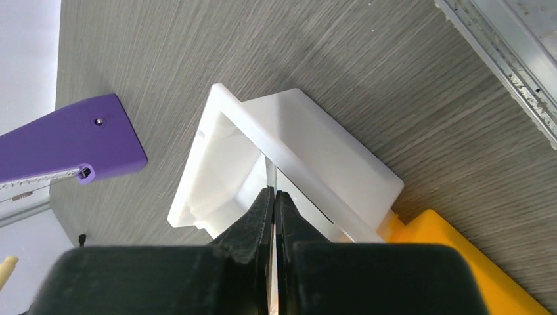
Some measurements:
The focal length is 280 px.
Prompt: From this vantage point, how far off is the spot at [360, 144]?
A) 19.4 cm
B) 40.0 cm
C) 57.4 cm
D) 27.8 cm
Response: A

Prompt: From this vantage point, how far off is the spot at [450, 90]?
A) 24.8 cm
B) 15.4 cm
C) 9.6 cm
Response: B

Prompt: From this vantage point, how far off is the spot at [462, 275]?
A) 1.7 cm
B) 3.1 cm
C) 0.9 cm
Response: B

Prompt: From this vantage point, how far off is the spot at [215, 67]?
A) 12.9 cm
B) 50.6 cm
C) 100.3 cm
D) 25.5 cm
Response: D

